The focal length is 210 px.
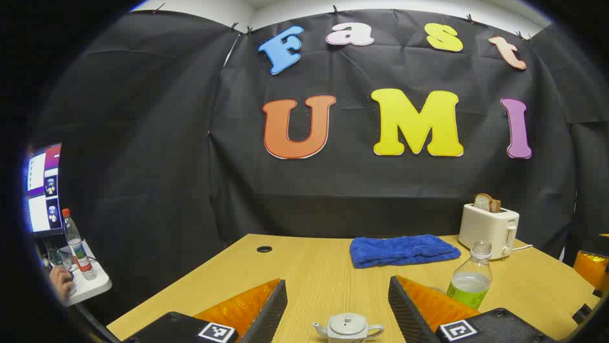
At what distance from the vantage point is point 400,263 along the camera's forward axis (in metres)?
0.454

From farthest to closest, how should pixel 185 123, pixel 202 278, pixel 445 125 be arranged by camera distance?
1. pixel 185 123
2. pixel 445 125
3. pixel 202 278

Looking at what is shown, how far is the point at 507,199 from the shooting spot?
500mm

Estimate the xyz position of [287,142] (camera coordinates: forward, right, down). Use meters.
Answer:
(0.804, -0.068, -0.130)

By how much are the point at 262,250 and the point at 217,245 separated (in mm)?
369

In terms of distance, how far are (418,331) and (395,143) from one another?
711mm

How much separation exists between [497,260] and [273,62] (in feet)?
4.193

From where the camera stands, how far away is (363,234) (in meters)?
0.690

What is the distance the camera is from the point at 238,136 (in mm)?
850

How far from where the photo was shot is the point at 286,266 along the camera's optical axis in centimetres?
50.8

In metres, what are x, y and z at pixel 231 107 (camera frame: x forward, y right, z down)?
(0.878, -0.346, -0.345)

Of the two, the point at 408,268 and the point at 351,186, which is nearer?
the point at 408,268

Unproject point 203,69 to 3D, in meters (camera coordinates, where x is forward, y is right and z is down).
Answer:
(0.830, -0.526, -0.596)

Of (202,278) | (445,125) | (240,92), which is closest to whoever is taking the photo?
(202,278)

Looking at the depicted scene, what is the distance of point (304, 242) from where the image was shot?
0.689 m

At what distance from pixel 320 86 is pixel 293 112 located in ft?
0.568

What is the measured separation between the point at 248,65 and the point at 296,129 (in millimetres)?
530

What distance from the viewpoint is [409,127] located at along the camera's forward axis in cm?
66.3

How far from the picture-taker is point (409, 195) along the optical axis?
639mm

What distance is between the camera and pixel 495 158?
0.527m

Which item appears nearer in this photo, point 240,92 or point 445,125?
point 445,125

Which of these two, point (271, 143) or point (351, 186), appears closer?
point (351, 186)

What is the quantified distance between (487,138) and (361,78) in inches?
22.39
